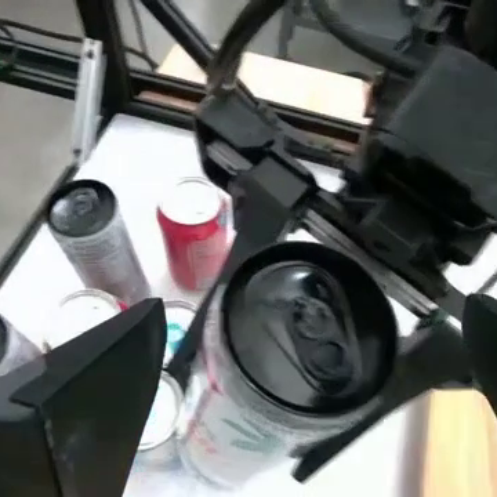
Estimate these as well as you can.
the can @ column 300, row 338 above/below tool axis (wrist cam): 0.01 metres down
gripper advance to level with the can @ column 300, row 338: 0.01 metres
